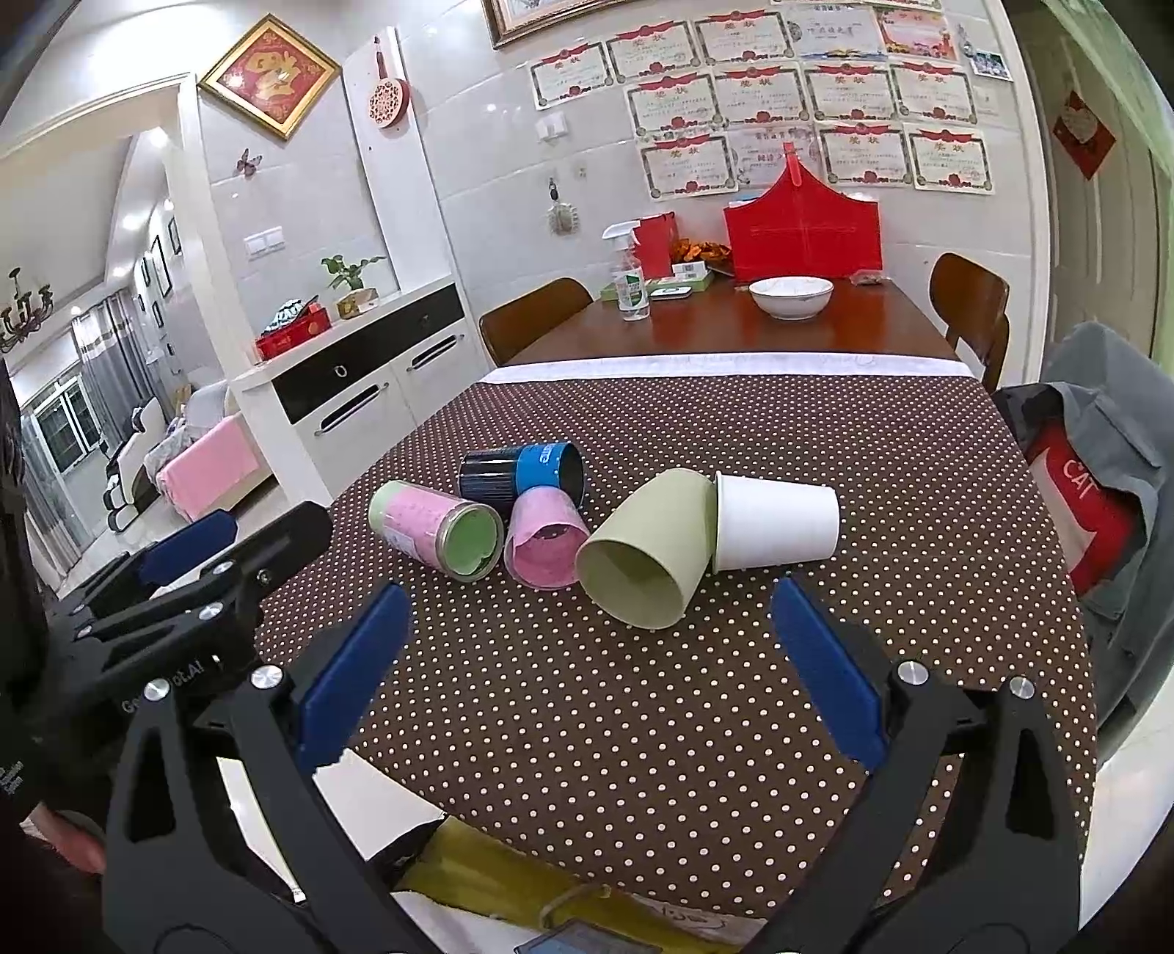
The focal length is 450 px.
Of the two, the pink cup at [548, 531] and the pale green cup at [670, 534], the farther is the pink cup.
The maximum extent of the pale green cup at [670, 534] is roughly twelve centimetres.
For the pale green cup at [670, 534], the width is seven centimetres.
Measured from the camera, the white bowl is seventy-one centimetres away.
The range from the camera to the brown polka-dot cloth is twenty centimetres.
